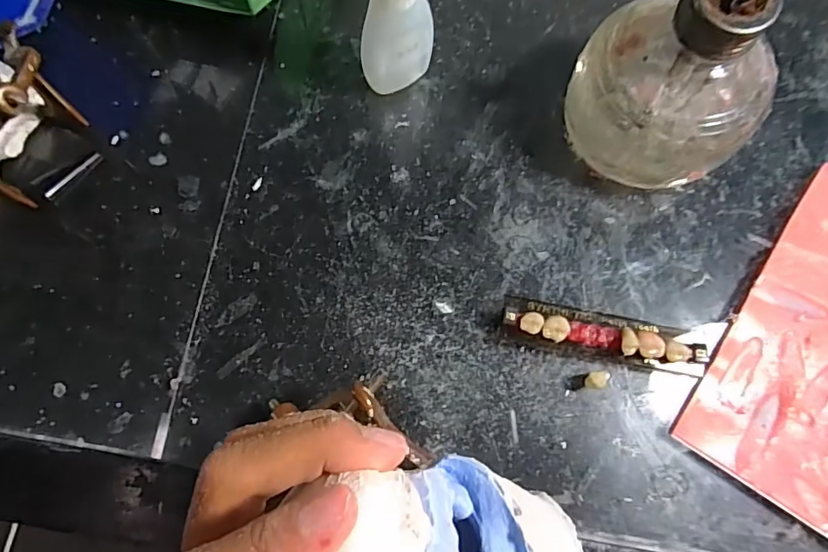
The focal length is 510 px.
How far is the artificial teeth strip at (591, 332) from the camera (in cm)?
21.3
